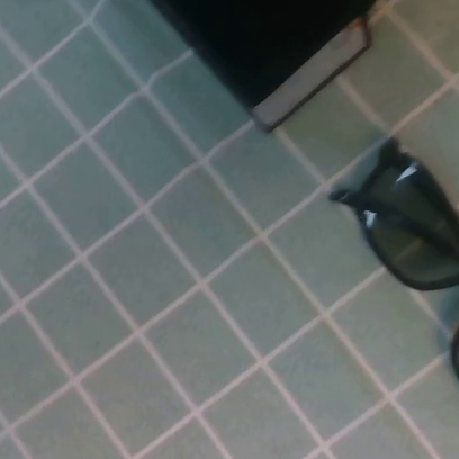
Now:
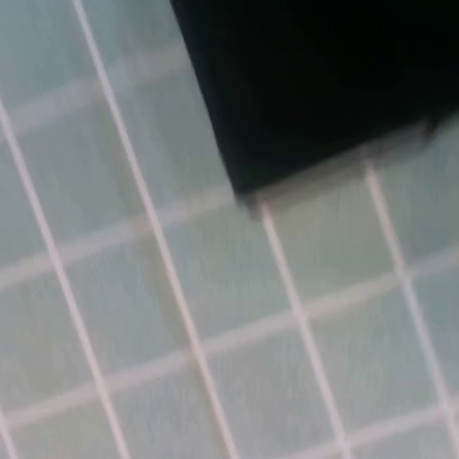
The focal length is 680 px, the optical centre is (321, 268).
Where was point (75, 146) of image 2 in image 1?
[131, 136]
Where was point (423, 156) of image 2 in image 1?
[380, 58]
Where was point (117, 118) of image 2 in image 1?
[154, 107]
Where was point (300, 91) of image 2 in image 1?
[273, 23]
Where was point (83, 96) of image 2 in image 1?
[127, 100]
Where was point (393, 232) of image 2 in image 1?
[376, 120]
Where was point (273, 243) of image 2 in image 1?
[292, 157]
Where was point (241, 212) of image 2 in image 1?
[261, 142]
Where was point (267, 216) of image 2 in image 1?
[281, 139]
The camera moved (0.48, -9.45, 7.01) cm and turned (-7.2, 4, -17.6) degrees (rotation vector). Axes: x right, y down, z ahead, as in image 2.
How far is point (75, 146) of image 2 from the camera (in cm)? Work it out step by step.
In image 1: (131, 136)
Lens distortion: small
Corrected for the turn = (131, 136) rotated by (7.2, -4, 17.6) degrees = (137, -21)
Parallax in y = -21 - 146 = -167 px
Pixels from centre = -21 - 268 = -289 px
Depth = (focal length · move down - pixels from centre · move ahead) / parallax = (680 · (-9.45) - (-289) · 7.01) / (-167) = (-6426 - (-2025.89)) / (-167) = -4400.11 / (-167) = 26.3 cm
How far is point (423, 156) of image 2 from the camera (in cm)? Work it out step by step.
In image 1: (380, 58)
Lens distortion: small
Corrected for the turn = (380, 58) rotated by (7.2, -4, 17.6) degrees = (411, -15)
Parallax in y = -15 - 156 = -171 px
Pixels from centre = -15 - 268 = -283 px
Depth = (focal length · move down - pixels from centre · move ahead) / parallax = (680 · (-9.45) - (-283) · 7.01) / (-171) = (-6426 - (-1983.83)) / (-171) = -4442.17 / (-171) = 26.0 cm
